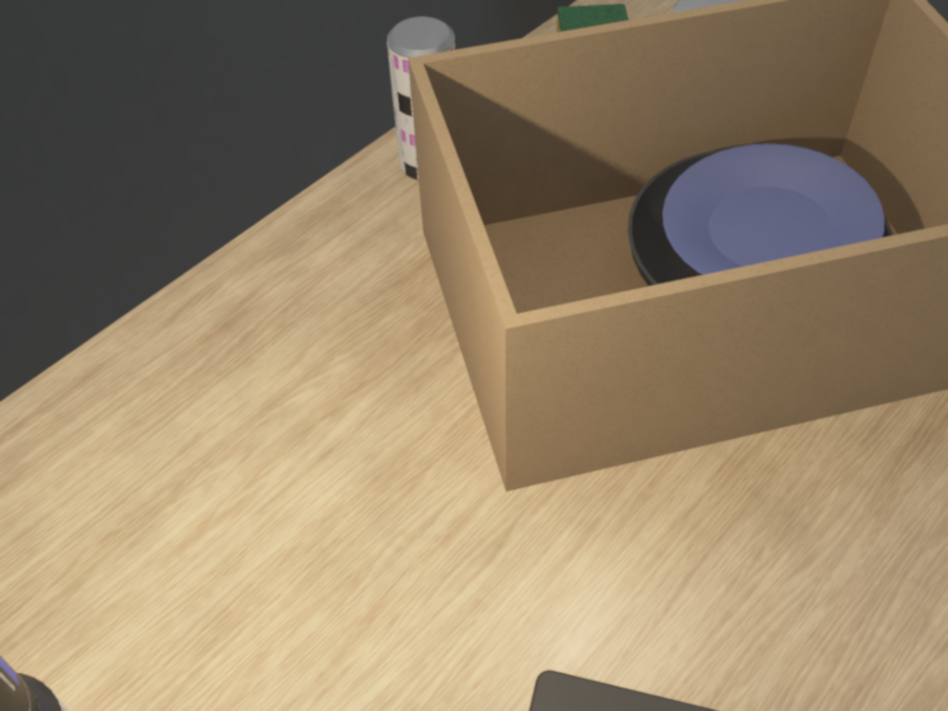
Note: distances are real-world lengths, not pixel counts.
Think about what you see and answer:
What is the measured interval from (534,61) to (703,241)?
0.185 metres

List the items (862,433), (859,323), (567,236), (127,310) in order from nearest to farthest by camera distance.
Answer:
1. (859,323)
2. (862,433)
3. (567,236)
4. (127,310)

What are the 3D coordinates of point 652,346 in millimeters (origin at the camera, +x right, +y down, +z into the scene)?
(106, -5, 620)

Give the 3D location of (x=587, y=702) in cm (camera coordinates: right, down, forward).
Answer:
(6.5, 20.0, 60.1)

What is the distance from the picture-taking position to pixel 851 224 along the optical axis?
2.559 feet

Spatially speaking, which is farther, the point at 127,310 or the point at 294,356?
the point at 127,310

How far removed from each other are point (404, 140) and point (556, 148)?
0.136 metres

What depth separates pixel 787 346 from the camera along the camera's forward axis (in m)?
0.656

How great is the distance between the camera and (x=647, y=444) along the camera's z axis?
0.705 meters

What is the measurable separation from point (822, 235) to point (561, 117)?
8.53 inches

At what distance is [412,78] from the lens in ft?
2.403

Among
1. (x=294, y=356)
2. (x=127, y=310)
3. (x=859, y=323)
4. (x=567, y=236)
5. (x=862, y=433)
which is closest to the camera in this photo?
(x=859, y=323)

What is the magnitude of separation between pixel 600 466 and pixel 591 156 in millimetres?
266

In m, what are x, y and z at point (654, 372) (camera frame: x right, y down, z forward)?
(0.112, 0.011, 0.642)

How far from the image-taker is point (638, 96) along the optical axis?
801mm

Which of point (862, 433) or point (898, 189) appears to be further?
point (898, 189)

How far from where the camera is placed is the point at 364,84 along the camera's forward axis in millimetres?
2155

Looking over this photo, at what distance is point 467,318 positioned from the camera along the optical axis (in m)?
0.714

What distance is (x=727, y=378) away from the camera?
2.188 feet

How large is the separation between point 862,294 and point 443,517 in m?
0.301

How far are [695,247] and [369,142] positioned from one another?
4.438 ft

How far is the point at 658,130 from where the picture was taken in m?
0.832

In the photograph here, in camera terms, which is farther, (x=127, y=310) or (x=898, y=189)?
(x=127, y=310)
